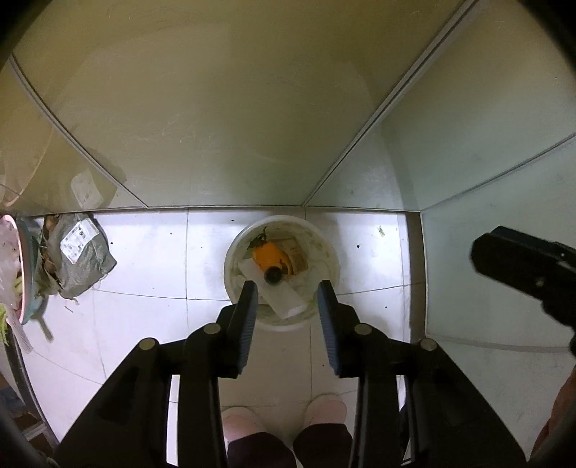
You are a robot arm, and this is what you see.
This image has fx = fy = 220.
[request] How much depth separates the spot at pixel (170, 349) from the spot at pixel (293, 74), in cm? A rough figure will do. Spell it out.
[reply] Seven centimetres
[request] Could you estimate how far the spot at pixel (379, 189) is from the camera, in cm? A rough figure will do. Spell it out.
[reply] Thirty-nine centimetres
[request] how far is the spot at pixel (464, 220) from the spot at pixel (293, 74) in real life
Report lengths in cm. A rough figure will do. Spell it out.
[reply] Forty-six centimetres
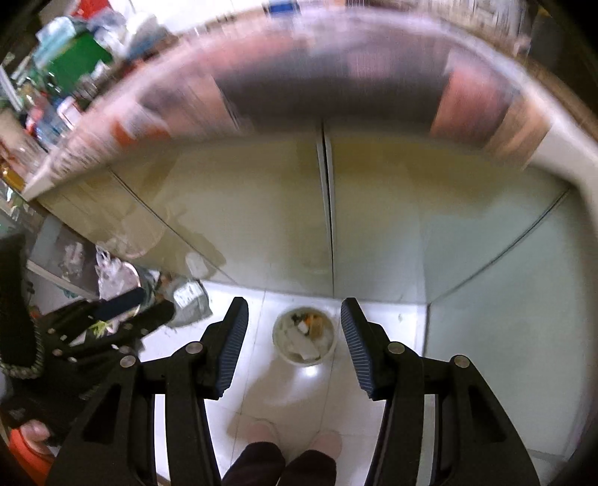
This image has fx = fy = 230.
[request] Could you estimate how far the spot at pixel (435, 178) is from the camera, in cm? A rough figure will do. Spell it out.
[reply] Nineteen centimetres
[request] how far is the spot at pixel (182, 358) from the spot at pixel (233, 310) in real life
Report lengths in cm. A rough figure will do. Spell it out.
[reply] Four centimetres
